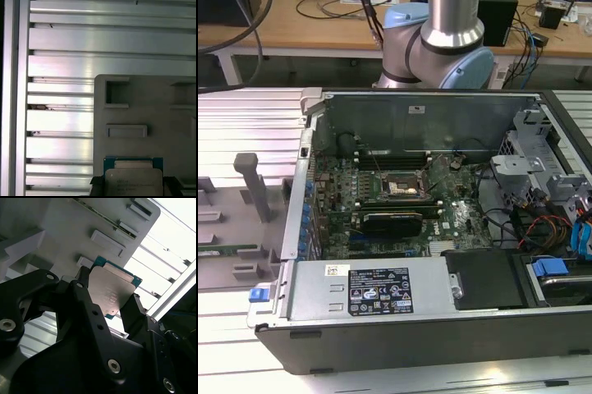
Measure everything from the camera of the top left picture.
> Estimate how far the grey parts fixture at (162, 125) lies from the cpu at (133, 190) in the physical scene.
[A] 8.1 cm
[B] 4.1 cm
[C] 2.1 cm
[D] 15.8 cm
D
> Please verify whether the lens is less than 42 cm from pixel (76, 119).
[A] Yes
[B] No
A
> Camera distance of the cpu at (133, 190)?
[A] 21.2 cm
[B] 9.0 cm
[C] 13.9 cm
C
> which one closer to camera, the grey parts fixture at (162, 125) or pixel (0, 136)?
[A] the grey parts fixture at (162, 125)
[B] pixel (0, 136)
A
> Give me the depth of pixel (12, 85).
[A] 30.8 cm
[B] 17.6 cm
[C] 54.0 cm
A
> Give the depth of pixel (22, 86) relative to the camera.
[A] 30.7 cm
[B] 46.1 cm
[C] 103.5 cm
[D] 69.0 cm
A
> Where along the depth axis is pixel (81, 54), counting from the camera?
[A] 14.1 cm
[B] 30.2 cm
B
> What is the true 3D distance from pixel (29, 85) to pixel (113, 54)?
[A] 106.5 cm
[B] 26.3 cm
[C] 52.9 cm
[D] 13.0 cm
D
